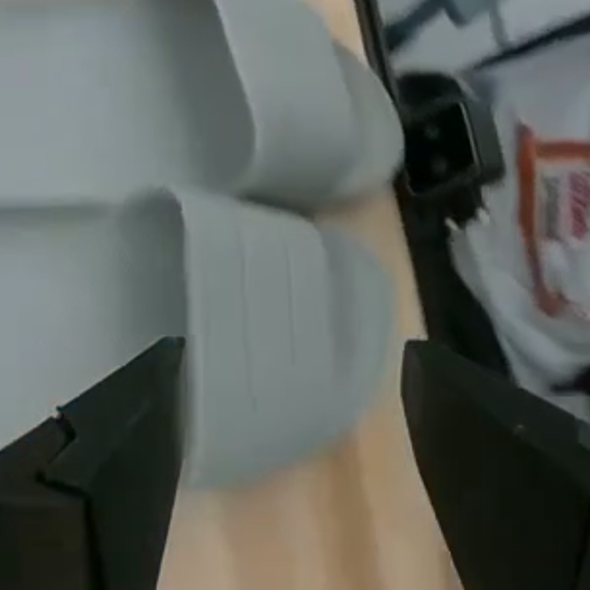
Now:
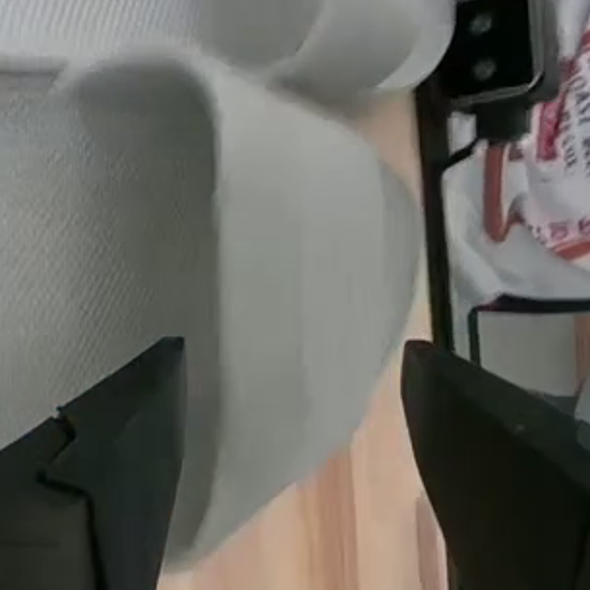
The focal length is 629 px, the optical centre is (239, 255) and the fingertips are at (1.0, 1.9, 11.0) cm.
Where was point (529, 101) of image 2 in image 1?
[476, 188]
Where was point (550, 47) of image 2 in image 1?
[486, 139]
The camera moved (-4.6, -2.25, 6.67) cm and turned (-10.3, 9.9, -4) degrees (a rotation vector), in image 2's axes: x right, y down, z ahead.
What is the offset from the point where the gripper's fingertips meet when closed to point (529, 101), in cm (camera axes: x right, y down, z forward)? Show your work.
In image 1: (476, 188)
Lens distortion: small
Without the rotation = (476, 188) rotated by (10.3, -9.9, 4) degrees = (372, 89)
Disparity in x = 372 - 529 = -157 px
Pixels from centre = 372 - 239 = 133 px
Depth = (focal length · move right - pixels from centre · move ahead) / disparity = (629 · (-4.6) - 133 · 6.67) / (-157) = (-2893.4 - 887.11) / (-157) = -3780.51 / (-157) = 24.1 cm
Right of the camera = (x - centre x) · depth / focal length = (529 - 239) · 24.1 / 629 = 11.1 cm
Down from the camera = (y - centre y) · depth / focal length = (101 - 255) · 24.1 / 629 = -5.9 cm
Offset = (right, down, depth) - fingertips = (11.1, -5.9, 24.1) - (1.0, 1.9, 11.0) = (10.1, -7.8, 13.1) cm
Would the fingertips close on that exact spot? no
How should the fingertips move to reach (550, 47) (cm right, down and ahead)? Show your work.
In image 1: (486, 139)
Lens distortion: small
Without the rotation = (486, 139) rotated by (10.3, -9.9, 4) degrees = (387, 40)
Disparity in x = 387 - 550 = -163 px
Pixels from centre = 387 - 239 = 148 px
Depth = (focal length · move right - pixels from centre · move ahead) / disparity = (629 · (-4.6) - 148 · 6.67) / (-163) = (-2893.4 - 987.16) / (-163) = -3880.56 / (-163) = 23.8 cm
Right of the camera ≈ 11.9 cm
Down from the camera ≈ -8.0 cm
Offset = (right, down, depth) - fingertips = (11.9, -8.0, 23.8) - (1.0, 1.9, 11.0) = (10.9, -9.9, 12.8) cm
Would the fingertips close on that exact spot? no
